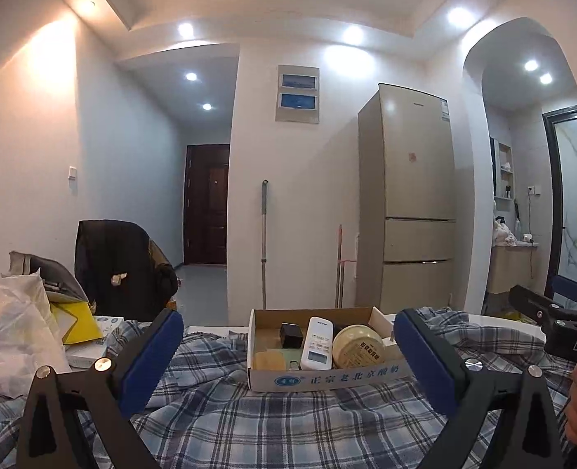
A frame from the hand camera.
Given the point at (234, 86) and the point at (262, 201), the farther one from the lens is the point at (234, 86).
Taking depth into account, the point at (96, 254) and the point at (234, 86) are 238 cm apart.
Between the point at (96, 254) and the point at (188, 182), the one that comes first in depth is the point at (96, 254).
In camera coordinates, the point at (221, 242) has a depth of 426 cm.
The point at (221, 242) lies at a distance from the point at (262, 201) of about 273 cm.
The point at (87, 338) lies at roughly 28 cm from the camera.
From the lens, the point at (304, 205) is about 176 cm away.
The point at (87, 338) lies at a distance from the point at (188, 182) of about 430 cm.
